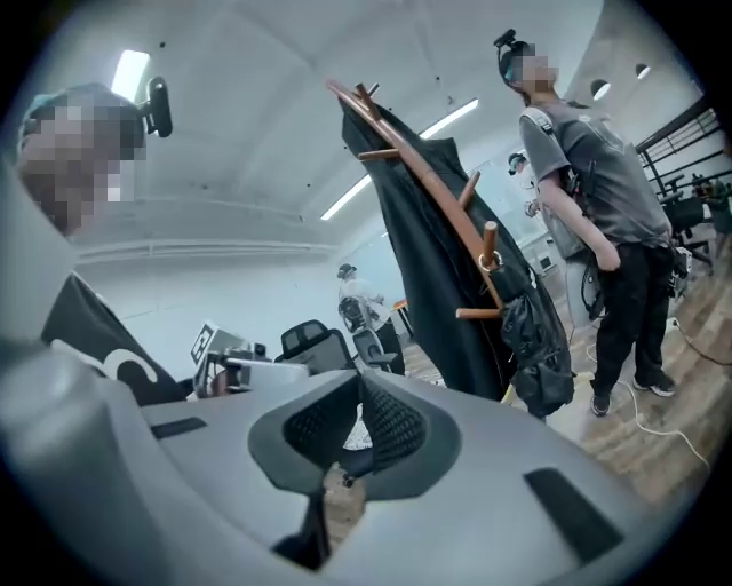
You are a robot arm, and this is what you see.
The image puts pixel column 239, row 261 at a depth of 285 centimeters.
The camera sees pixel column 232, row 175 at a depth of 210 centimeters.
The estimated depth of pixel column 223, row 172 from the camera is 195 centimeters.
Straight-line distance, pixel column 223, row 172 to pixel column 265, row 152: 75 centimeters.
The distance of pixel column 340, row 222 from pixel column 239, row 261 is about 262 centimeters.
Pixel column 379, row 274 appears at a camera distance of 399 centimeters.
